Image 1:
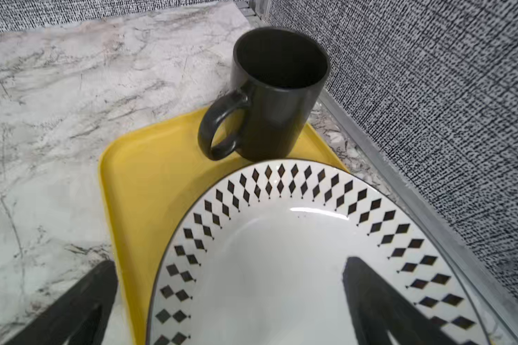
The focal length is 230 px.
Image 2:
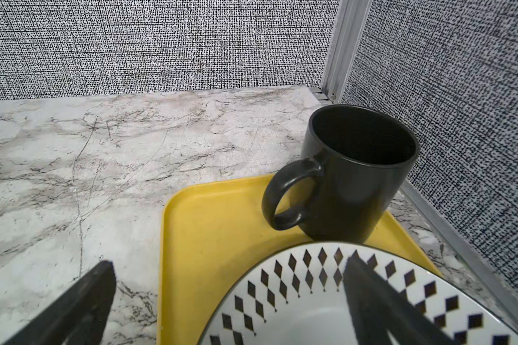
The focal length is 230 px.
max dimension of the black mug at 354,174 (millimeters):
126
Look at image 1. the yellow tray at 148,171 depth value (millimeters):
233
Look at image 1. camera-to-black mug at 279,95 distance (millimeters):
178
